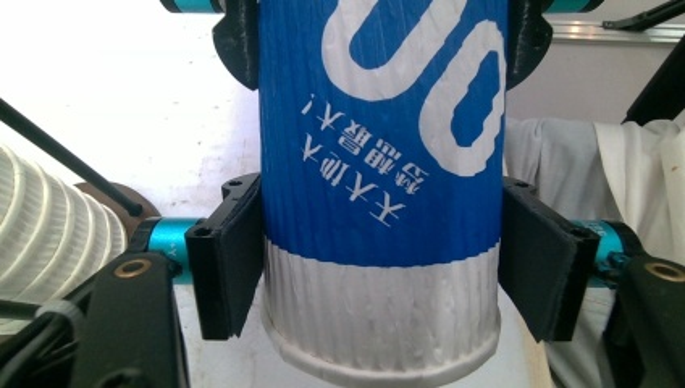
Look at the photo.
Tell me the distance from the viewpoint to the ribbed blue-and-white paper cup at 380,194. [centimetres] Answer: 6.5 centimetres
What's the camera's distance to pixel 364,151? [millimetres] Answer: 63 millimetres
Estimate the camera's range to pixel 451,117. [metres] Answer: 0.063 metres
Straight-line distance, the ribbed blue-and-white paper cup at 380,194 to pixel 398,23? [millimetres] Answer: 30 millimetres
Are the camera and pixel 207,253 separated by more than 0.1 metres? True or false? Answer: false
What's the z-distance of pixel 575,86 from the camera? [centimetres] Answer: 104.9 centimetres
